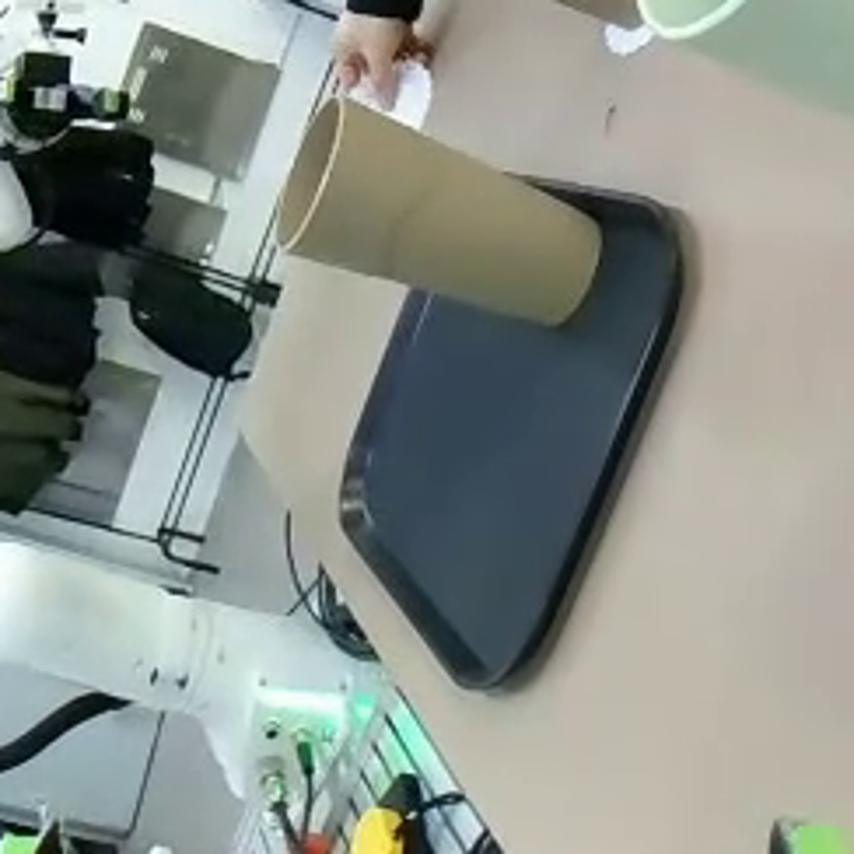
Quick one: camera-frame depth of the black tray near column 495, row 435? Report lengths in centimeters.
About 72.0 centimeters

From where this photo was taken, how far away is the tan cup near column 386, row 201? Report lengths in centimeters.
About 60.4 centimeters

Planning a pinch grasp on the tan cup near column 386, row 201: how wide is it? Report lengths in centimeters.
About 6.9 centimeters

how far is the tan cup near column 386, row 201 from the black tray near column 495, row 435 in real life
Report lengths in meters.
About 0.170 meters

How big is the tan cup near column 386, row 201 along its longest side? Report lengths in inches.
About 6.7 inches

